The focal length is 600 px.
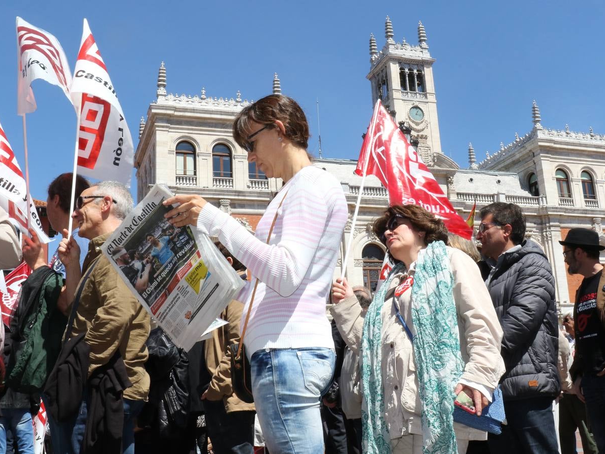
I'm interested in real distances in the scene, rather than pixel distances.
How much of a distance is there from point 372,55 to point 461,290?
34998 mm

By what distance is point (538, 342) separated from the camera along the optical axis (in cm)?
367

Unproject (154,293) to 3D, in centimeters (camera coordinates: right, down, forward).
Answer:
(-61, 27, 247)

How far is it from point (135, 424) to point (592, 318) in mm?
3397

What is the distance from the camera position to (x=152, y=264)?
245cm

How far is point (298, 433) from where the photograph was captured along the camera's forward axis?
2.04 metres

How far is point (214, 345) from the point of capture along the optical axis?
450cm

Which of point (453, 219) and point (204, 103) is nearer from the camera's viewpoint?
point (453, 219)

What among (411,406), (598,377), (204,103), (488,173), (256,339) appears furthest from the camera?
(488,173)

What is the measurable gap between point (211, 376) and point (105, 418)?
1.65 metres

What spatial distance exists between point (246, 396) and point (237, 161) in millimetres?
22387

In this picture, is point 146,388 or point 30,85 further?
point 30,85

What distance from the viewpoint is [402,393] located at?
2.73 metres

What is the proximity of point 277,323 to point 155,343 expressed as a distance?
1.98 m

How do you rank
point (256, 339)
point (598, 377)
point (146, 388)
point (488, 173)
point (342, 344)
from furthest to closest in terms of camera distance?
point (488, 173), point (342, 344), point (598, 377), point (146, 388), point (256, 339)

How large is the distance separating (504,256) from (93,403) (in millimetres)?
2659

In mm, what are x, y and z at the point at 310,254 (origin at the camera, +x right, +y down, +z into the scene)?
(29, 97, 2122)

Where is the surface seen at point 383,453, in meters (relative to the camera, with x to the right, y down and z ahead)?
(0.38, 1.05, 2.79)

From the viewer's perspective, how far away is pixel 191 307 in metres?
2.31

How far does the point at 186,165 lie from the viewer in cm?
2397

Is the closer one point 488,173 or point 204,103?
point 204,103

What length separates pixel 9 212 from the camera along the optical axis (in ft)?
22.3

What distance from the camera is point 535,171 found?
30.4 m
